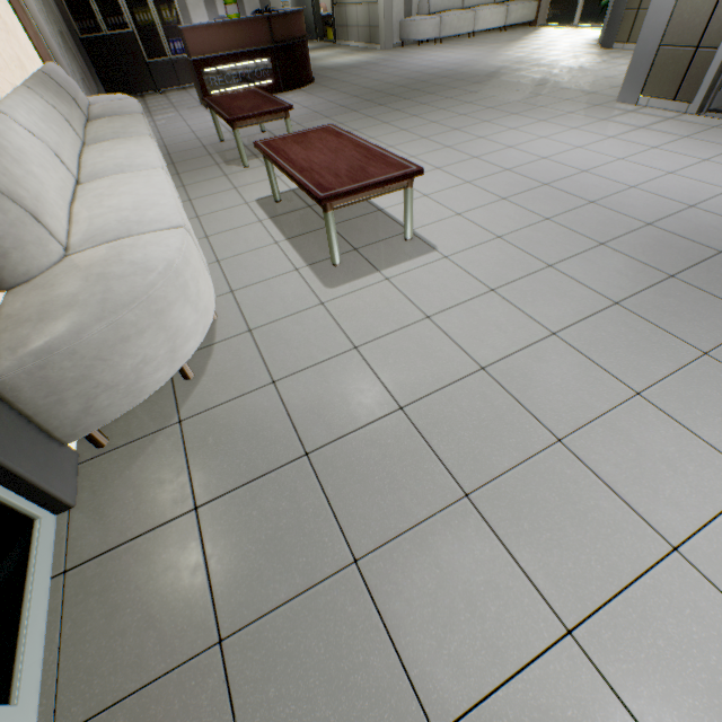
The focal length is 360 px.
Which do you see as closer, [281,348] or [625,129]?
[281,348]

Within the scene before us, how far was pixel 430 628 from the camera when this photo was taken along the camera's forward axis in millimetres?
1164

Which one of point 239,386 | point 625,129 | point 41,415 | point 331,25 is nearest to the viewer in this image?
point 41,415

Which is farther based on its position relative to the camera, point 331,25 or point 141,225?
point 331,25

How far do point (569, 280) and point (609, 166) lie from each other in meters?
2.13

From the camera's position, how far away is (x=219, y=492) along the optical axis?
1551 millimetres

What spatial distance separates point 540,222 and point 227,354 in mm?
2596

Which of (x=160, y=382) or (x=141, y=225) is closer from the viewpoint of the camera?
(x=160, y=382)

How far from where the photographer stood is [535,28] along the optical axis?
1120cm

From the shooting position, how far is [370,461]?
5.21 feet

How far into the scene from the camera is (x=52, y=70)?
4164 millimetres

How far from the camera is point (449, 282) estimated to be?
2451 mm

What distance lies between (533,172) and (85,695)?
4.63 meters

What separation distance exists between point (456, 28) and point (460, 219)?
11.5 m

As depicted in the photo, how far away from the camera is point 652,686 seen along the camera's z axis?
1.03m

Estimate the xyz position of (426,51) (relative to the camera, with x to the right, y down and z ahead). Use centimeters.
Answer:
(181, -850, 991)

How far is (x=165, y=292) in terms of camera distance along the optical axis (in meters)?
1.69

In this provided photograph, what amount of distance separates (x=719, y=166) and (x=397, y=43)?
436 inches

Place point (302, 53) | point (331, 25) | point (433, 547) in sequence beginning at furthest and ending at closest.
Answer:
point (331, 25) → point (302, 53) → point (433, 547)

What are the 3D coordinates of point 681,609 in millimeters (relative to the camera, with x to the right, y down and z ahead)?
(1016, 787, 1143)

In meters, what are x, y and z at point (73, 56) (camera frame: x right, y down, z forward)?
(-5.28, -5.59, 6.64)

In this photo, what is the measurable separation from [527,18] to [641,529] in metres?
15.7

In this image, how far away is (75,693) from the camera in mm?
1131
